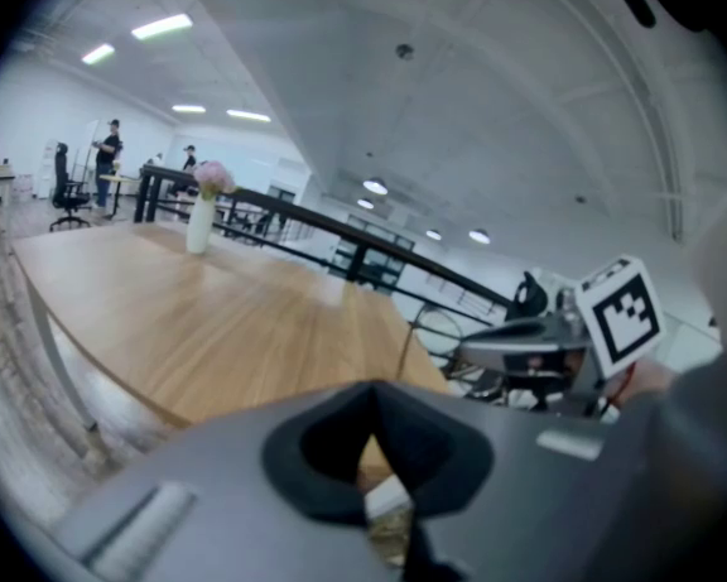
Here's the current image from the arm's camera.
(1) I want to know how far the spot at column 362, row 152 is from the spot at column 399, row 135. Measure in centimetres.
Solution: 118.3
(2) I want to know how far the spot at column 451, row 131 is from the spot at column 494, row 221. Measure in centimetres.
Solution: 303.6
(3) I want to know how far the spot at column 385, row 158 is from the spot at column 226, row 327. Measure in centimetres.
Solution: 499.7
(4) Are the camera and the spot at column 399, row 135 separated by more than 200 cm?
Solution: yes
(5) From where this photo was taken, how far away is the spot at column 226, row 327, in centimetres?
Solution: 29.3
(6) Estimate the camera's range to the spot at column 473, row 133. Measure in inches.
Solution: 94.1
